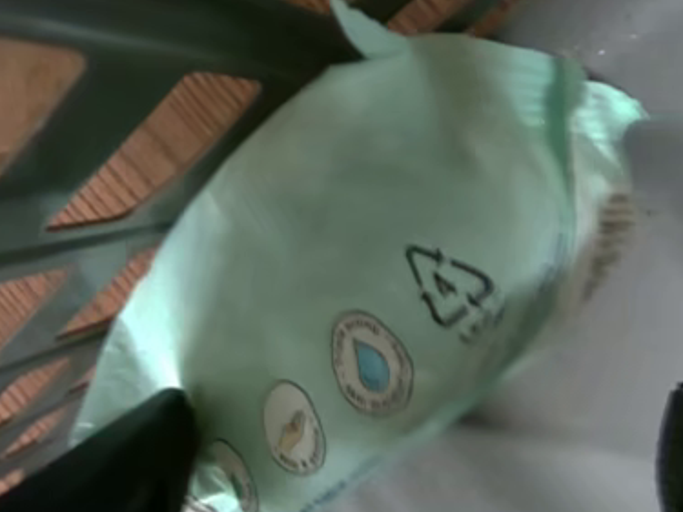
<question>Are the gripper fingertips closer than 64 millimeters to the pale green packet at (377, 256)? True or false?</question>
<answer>true</answer>
